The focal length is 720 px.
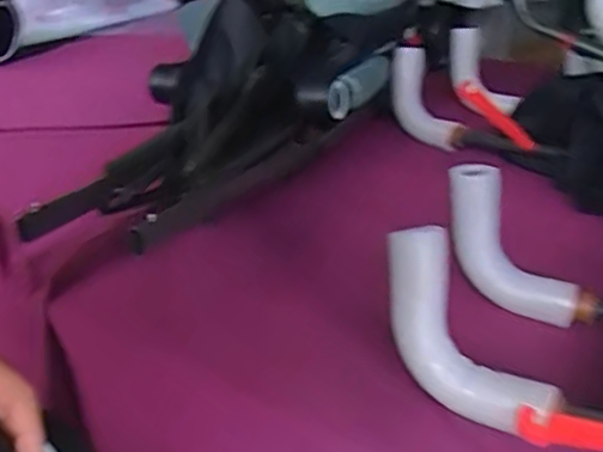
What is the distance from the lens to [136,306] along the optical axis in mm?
710

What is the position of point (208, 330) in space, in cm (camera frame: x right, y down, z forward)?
(-9.0, 10.1, 69.4)

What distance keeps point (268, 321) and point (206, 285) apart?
0.077 metres

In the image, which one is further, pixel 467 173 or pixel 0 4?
pixel 0 4

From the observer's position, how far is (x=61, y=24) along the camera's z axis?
1.369 meters

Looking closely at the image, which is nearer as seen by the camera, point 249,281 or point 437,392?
point 437,392

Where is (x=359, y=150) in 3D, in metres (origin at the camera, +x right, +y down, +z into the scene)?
(0.083, -0.110, 1.032)

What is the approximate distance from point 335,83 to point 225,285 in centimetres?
28.6

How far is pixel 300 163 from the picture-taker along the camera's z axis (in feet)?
3.131

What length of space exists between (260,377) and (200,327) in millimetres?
77

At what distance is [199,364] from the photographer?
0.688m

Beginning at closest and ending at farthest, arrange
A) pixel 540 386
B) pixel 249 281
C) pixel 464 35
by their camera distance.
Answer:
1. pixel 540 386
2. pixel 249 281
3. pixel 464 35

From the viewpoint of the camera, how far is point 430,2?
1.222 m

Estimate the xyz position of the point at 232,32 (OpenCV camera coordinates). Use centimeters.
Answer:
(-9.1, -25.6, 93.6)

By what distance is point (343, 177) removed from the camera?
984mm

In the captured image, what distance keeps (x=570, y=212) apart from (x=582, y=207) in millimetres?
35

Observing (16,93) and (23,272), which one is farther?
(16,93)

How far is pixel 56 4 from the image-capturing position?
1383mm

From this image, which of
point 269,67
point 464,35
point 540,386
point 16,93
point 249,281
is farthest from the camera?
point 16,93

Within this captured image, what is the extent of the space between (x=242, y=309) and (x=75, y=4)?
0.927m

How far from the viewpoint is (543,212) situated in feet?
3.151

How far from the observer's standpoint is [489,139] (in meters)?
1.012

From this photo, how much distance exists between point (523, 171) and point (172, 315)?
55.9 centimetres
